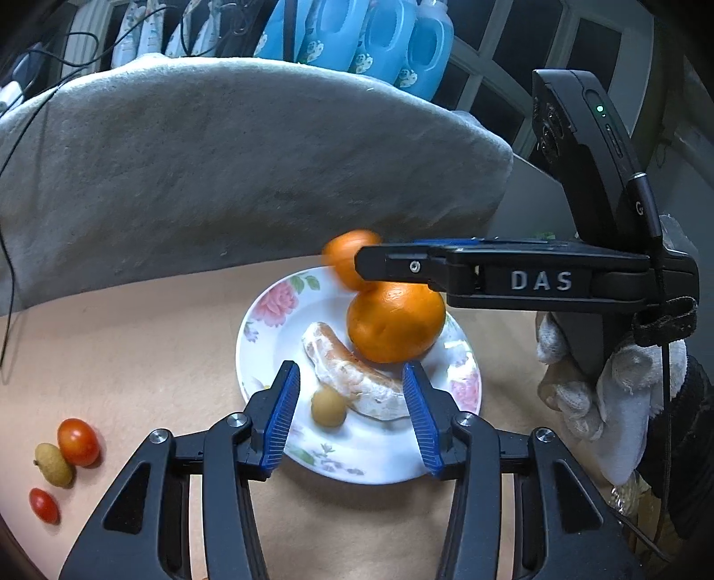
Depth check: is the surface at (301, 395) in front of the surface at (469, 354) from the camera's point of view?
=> Yes
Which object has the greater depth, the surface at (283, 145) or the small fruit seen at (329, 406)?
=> Of the pair the surface at (283, 145) and the small fruit seen at (329, 406), the one farther out is the surface at (283, 145).
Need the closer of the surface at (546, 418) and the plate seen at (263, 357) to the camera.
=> Checking the surface at (546, 418) against the plate seen at (263, 357), the one with less depth is the plate seen at (263, 357).
